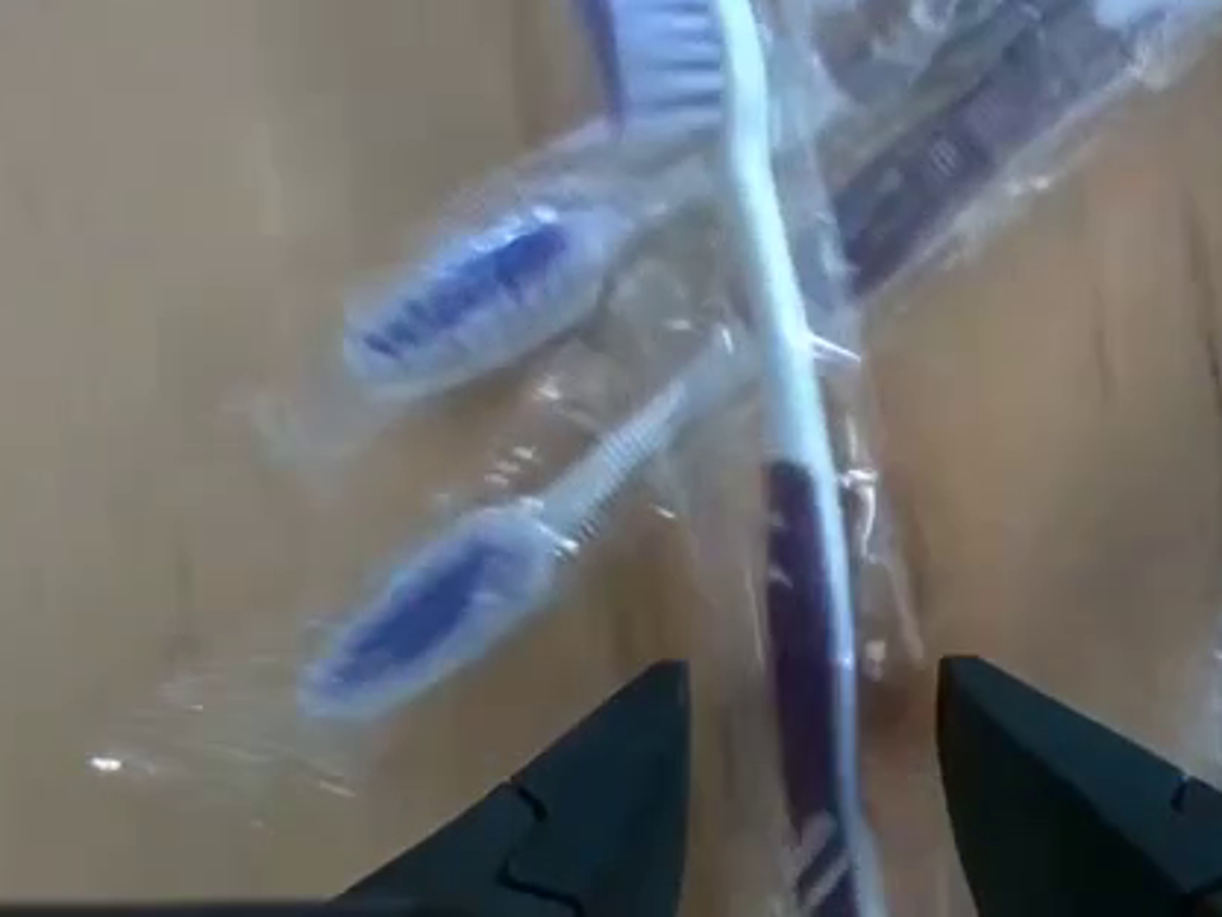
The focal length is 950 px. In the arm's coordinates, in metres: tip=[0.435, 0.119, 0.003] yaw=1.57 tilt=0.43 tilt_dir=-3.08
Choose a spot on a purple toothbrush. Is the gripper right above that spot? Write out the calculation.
Purple toothbrush: at (791, 633)
Spot straight below the gripper: (829, 688)
Gap right in the image ~ -0.004 m
Gap up in the image ~ 0.006 m
Image right, in the arm's axes = (cos(yaw), sin(yaw)) = (cos(1.57), sin(1.57)) = (0.001, 1.000)
Image up, in the arm's axes = (-sin(yaw), cos(yaw)) = (-1.000, 0.001)
Move = gap right * image right + gap up * image up = -0.004 * (0.001, 1.000) + 0.006 * (-1.000, 0.001) = (-0.006, -0.004) m
Goal = tip + move = (0.435, 0.119) + (-0.006, -0.004) = (0.429, 0.115) m
Length of the move = sqrt((-0.006)**2 + (-0.004)**2) = 0.007 m
Lined up (within 0.02 m)? 0.007 < 0.02, so yes
